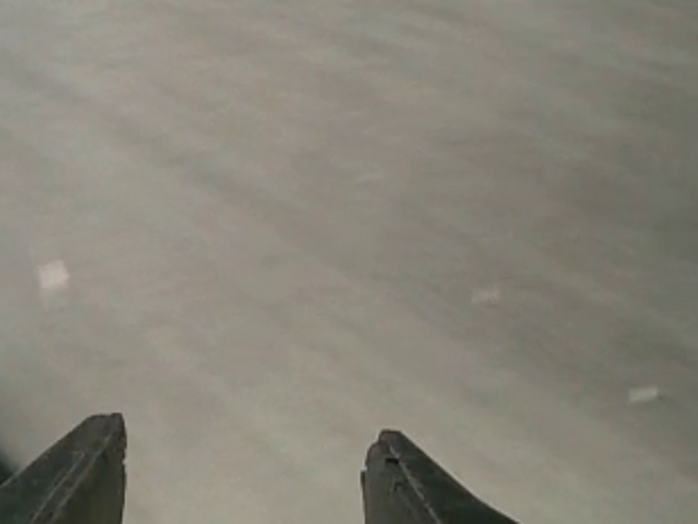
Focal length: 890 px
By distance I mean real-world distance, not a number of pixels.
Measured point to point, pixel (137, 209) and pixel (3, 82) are 7.5 cm apart.
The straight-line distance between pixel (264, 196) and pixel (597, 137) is 8.4 cm.
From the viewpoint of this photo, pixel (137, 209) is 24.7 cm away.
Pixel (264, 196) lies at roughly 21.1 cm from the camera.
